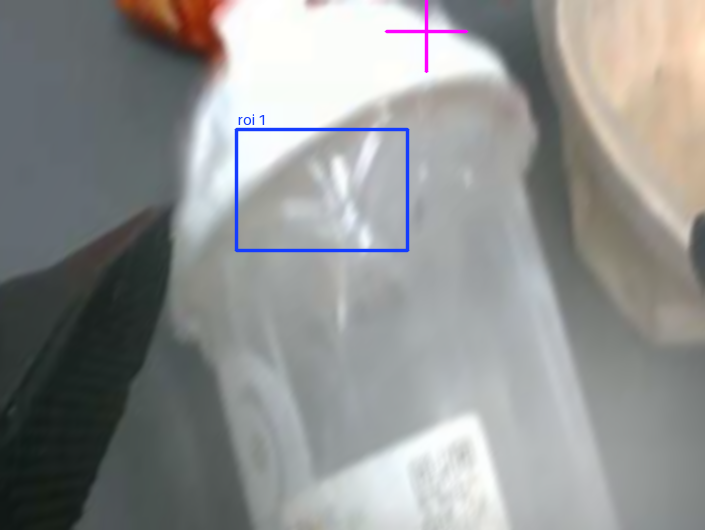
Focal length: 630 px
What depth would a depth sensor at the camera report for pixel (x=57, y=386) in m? 0.083
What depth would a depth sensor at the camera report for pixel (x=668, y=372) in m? 0.228
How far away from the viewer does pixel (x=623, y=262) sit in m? 0.224
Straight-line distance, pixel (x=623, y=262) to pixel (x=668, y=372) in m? 0.035
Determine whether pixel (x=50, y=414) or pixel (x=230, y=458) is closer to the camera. pixel (x=50, y=414)
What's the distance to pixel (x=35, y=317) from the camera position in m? 0.087
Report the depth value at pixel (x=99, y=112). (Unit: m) 0.192
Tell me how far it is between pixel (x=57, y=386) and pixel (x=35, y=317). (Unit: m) 0.009
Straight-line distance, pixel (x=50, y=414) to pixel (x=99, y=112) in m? 0.127
